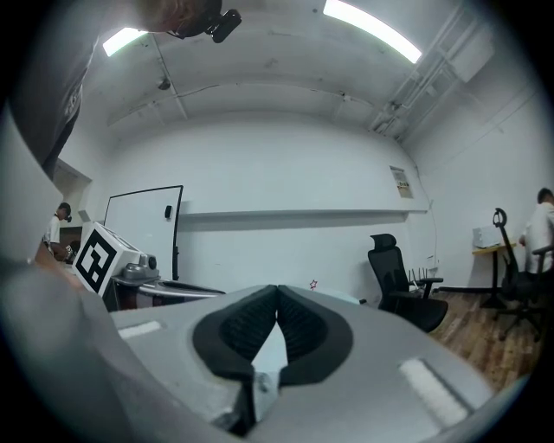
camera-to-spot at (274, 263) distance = 1.28 m
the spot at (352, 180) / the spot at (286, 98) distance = 1.49 m
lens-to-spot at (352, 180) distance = 1.46 m
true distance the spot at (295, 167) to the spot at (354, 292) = 1.60 m
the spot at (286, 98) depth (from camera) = 1.47 m
